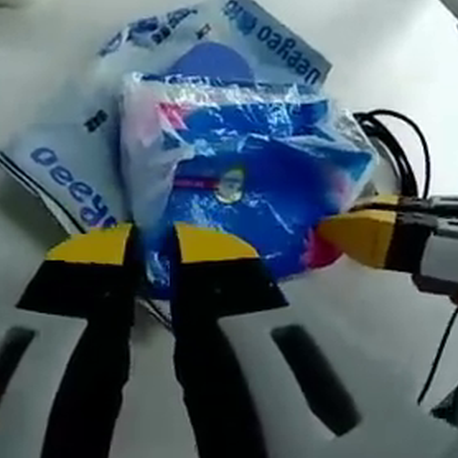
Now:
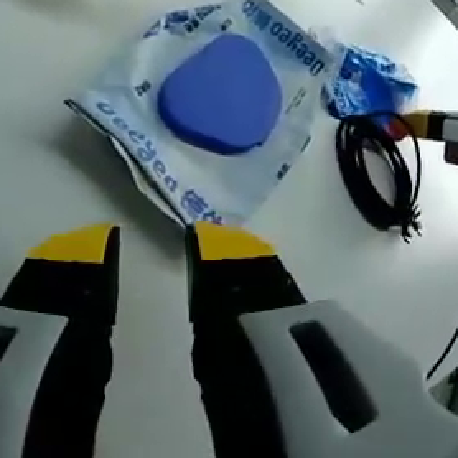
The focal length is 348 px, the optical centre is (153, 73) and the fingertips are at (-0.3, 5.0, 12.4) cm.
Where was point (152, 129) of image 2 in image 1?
[106, 174]
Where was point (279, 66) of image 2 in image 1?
[267, 78]
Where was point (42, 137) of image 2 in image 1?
out of view
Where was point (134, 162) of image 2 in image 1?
[75, 226]
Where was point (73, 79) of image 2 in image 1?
[11, 117]
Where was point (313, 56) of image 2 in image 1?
[308, 64]
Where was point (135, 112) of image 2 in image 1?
[86, 154]
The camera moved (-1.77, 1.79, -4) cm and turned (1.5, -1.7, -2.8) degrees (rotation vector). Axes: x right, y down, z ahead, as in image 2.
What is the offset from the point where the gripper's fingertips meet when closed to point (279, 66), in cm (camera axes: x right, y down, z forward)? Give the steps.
In image 1: (267, 78)
Lens distortion: small
Corrected for the turn = (267, 78) rotated by (-1.5, 1.7, 2.8) degrees = (278, 93)
Shift in y = 93 − 66 = 27 px
Pixels from centre = 93 − 73 = 20 px
Depth = (focal length × move down − pixels from centre × move ahead) / shift = (348 × 1.79 − 20 × (-4)) / 27 = (622.92 − (-80)) / 27 = 702.92 / 27 = 26.0 cm
Right of the camera ≈ 9.8 cm
Down from the camera ≈ -0.5 cm
Offset = (right, down, depth) − fingertips = (9.8, -0.5, 26.0) − (-0.3, 5.0, 12.4) = (10.1, -5.5, 13.6) cm
Between the fingers? no
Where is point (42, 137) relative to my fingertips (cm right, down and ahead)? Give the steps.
In image 1: out of view, so can't triangulate
Estimated depth ≈ 16.6 cm
Right of the camera ≈ -5.6 cm
Down from the camera ≈ 3.2 cm
Offset = (right, down, depth) − fingertips = (-5.6, 3.2, 16.6) − (-0.3, 5.0, 12.4) = (-5.3, -1.8, 4.2) cm
Between the fingers? no
